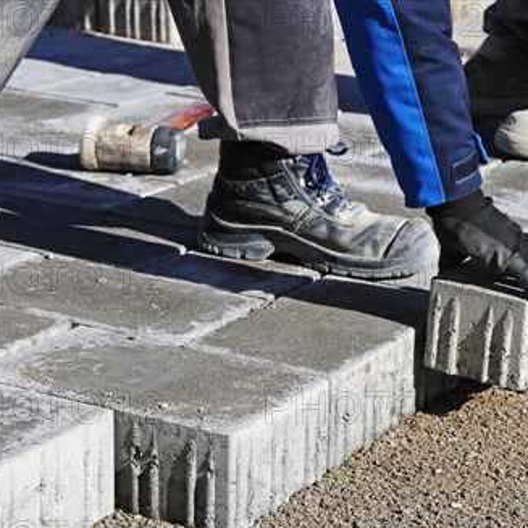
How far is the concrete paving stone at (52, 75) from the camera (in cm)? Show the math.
Endpoints: (16, 68), (97, 74)
True size ≈ 27.2 cm
Apparent size = sqrt((97 - 16)^2 + (74 - 68)^2) = 81 px
Focal length ≈ 1640 px
Depth = focal length * true size / apparent size = 1640 * 27.2 / 81 = 550.7 cm
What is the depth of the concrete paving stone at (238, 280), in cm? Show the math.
Endpoints: (138, 269), (317, 276)
True size ≈ 39.9 cm
Apparent size = sqrt((317 - 138)^2 + (276 - 269)^2) = 179 px
Depth = focal length * true size / apparent size = 1640 * 39.9 / 179 = 365.6 cm
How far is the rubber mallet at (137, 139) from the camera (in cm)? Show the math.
Endpoints: (82, 133), (212, 116)
True size ≈ 34.4 cm
Apparent size = sqrt((212 - 82)^2 + (133 - 116)^2) = 131 px
Depth = focal length * true size / apparent size = 1640 * 34.4 / 131 = 430.7 cm
